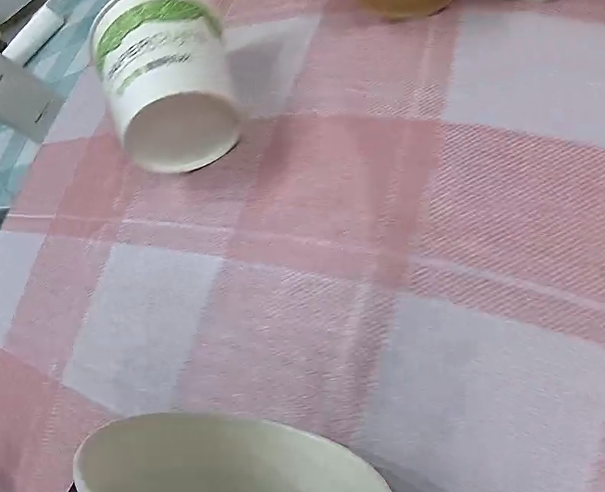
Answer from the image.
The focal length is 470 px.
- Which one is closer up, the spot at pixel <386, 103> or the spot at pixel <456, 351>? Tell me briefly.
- Looks like the spot at pixel <456, 351>.
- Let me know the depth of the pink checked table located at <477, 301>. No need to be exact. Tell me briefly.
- The pink checked table located at <477, 301> sits about 138 mm away.
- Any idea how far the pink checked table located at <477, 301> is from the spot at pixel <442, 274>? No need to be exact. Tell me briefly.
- It comes to 14 mm.
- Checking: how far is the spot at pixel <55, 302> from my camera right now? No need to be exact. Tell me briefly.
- About 225 mm.
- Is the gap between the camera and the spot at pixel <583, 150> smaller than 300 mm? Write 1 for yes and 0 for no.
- 1
